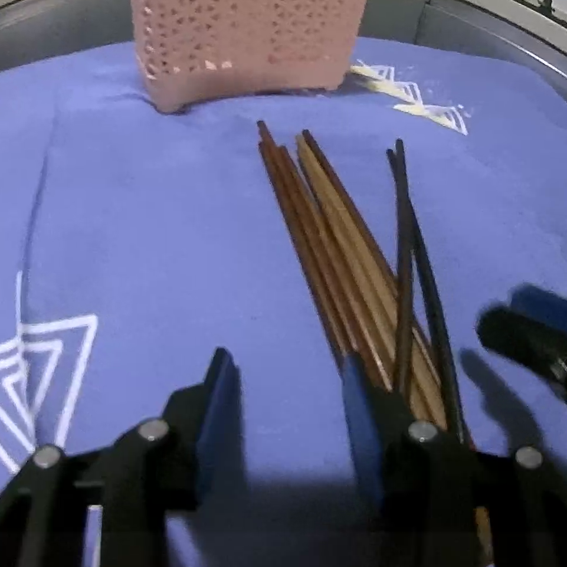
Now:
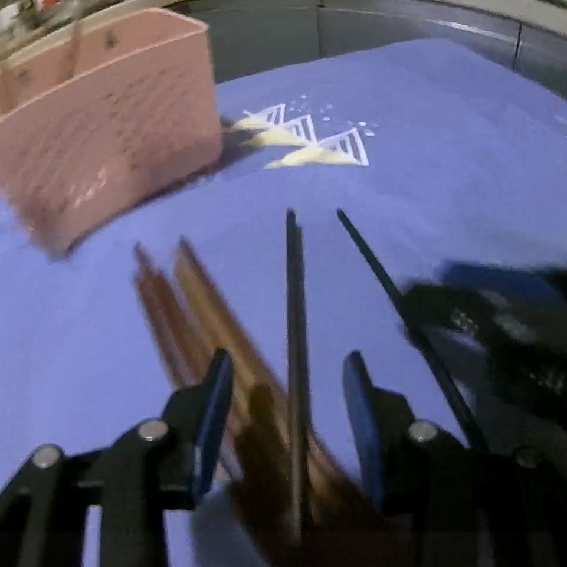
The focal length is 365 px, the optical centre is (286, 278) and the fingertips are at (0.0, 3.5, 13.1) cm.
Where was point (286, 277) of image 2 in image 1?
[396, 188]
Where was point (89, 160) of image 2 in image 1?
[237, 36]
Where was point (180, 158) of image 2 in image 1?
[310, 70]
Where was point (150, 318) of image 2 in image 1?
[272, 181]
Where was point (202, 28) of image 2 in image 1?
out of view
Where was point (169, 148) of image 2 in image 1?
[305, 58]
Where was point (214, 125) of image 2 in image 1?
[348, 56]
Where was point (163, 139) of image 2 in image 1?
[303, 47]
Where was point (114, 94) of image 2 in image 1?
out of view
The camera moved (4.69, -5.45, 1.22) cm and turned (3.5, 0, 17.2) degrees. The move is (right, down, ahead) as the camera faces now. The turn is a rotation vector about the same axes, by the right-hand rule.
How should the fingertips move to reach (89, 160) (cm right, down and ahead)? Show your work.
Same point in image 1: (237, 36)
Lens distortion: too large to triangulate
Depth ≈ 18.9 cm
Right of the camera ≈ -11.9 cm
Down from the camera ≈ -7.1 cm
Offset = (right, down, depth) - fingertips = (-11.9, -7.1, 18.9) - (0.0, 3.5, 13.1) = (-11.9, -10.6, 5.8) cm
Between the fingers? no
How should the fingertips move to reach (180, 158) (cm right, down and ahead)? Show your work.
Same point in image 1: (310, 70)
Lens distortion: noticeable, but triangulation still works here
Without the rotation = (310, 70) rotated by (-3.5, 0, -17.2) degrees = (252, 100)
Disparity in x = 252 - 180 = 72 px
Pixels from centre = 252 - 286 = -34 px
Depth = (focal length * move right - pixels from centre * move ahead) / disparity = (365 * 4.69 - (-34) * 1.22) / 72 = (1711.85 - (-41.48)) / 72 = 1753.33 / 72 = 24.4 cm
Right of the camera ≈ -7.6 cm
Down from the camera ≈ -8.5 cm
Offset = (right, down, depth) - fingertips = (-7.6, -8.5, 24.4) - (0.0, 3.5, 13.1) = (-7.6, -12.0, 11.3) cm
Between the fingers? no
